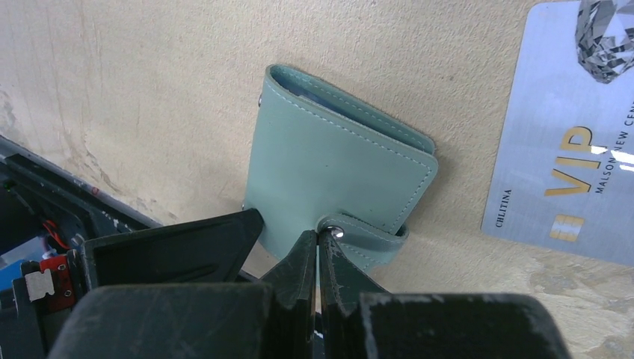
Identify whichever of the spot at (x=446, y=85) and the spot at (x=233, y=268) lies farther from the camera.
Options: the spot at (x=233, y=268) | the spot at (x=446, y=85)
the spot at (x=233, y=268)
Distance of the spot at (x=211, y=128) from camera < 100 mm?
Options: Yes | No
No
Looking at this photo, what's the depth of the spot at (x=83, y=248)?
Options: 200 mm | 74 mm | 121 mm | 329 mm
121 mm
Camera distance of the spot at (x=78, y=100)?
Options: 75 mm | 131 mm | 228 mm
228 mm
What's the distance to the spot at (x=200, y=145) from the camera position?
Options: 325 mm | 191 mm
191 mm
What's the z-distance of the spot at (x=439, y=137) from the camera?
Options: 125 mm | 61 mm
125 mm
